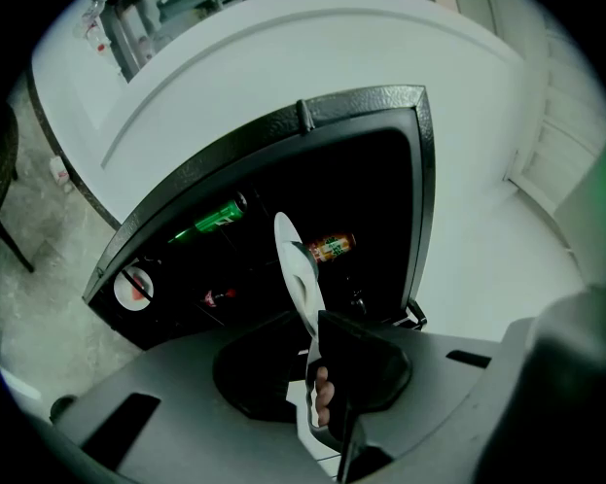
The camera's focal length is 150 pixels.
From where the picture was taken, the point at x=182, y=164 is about 0.087 m away.
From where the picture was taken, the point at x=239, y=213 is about 0.284 m away.
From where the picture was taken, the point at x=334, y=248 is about 0.318 m away.
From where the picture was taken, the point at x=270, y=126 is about 0.081 m away.
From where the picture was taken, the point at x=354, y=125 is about 0.082 m away.
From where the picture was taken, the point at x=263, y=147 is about 0.088 m away.
